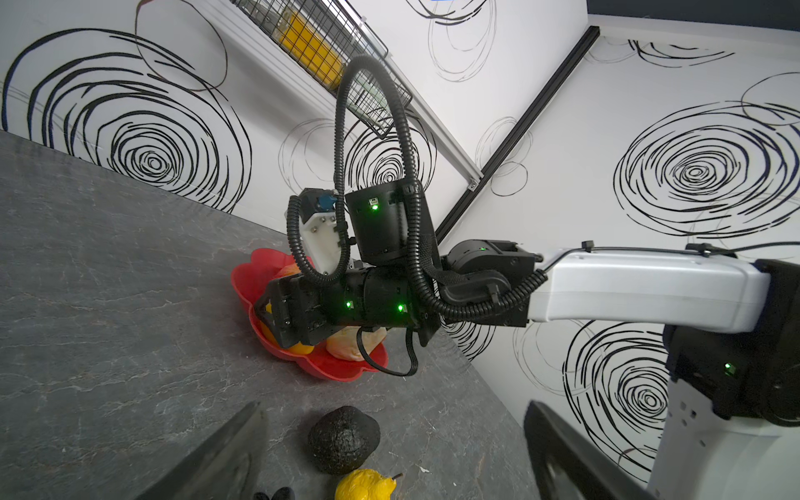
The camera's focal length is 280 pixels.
To center on the avocado @ column 346, row 434, the arm must translate left.
To center on the fruit bowl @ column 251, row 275, the arm must translate left.
The gripper, to aim squarely at the avocado @ column 346, row 434, must move in the image down.
Along where the gripper points, the separation between its tips and the avocado @ column 346, row 434 is 4in.
For the fingertips to be even with the fruit bowl, the arm must advance 11in.
